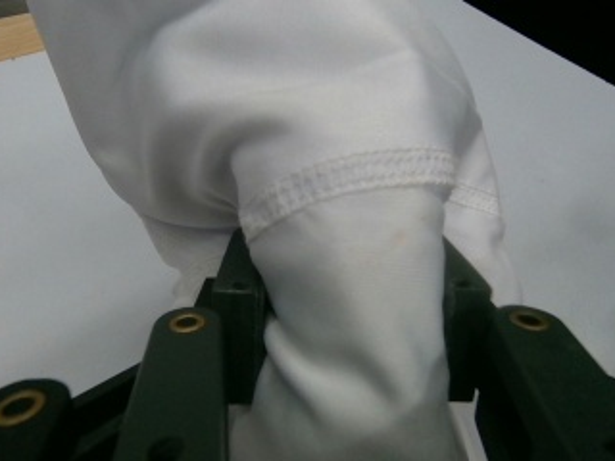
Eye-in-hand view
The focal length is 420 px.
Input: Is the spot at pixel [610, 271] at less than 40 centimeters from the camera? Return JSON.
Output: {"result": true}
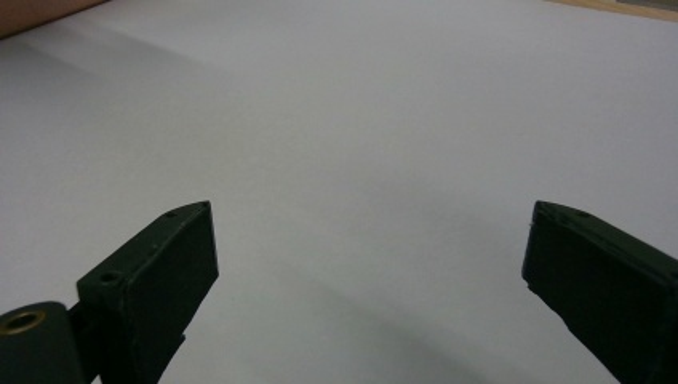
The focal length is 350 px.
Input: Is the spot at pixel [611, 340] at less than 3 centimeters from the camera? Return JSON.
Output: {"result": false}
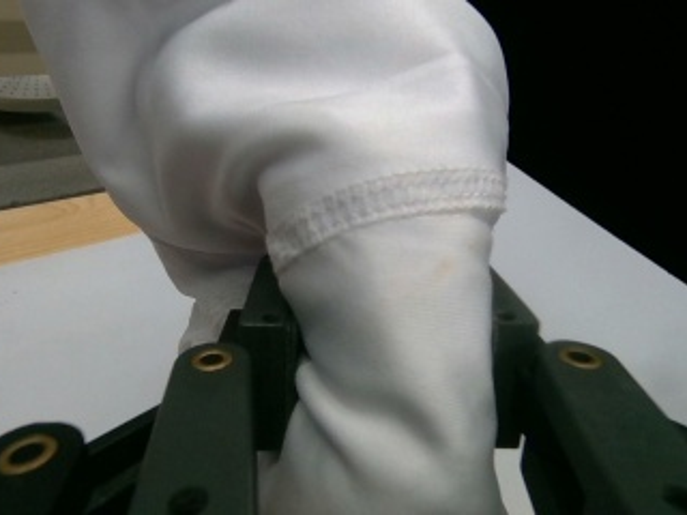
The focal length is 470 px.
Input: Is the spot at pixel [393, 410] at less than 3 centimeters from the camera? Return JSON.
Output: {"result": false}
